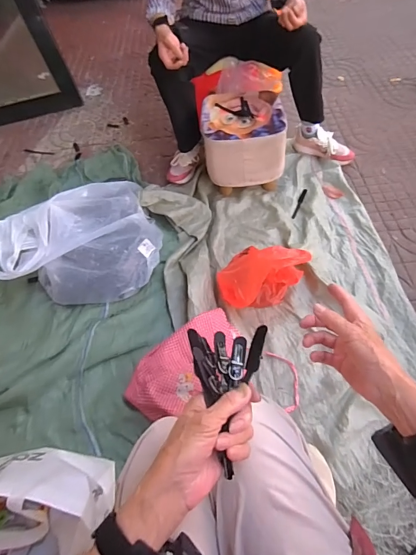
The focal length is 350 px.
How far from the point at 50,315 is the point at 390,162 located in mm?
1185

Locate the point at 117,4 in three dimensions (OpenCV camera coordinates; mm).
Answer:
(-571, -1742, 2094)

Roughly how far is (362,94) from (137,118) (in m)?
0.97

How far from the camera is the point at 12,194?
4.101 feet

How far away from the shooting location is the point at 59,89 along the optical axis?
54.02 inches

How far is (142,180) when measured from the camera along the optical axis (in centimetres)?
126.6

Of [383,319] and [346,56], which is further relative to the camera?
[346,56]

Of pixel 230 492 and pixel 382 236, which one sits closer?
pixel 230 492

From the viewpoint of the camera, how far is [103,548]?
13.03 inches

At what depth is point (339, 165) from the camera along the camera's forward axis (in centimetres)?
114.0

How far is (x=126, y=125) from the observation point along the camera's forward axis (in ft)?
4.74

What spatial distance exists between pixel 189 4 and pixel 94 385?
114.7cm

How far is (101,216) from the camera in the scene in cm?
99.3

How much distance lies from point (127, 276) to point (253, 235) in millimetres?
393

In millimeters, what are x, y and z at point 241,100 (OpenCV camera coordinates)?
(109, -569, 1060)

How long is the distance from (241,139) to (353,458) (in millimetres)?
818

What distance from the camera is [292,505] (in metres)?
0.39

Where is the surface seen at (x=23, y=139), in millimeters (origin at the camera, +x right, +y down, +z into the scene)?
(-757, -579, 1464)

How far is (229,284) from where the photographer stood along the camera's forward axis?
2.950 feet

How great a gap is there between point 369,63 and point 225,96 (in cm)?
87.2

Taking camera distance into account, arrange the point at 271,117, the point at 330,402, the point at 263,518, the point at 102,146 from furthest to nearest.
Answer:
1. the point at 102,146
2. the point at 271,117
3. the point at 330,402
4. the point at 263,518

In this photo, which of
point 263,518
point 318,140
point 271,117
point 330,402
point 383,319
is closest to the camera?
point 263,518
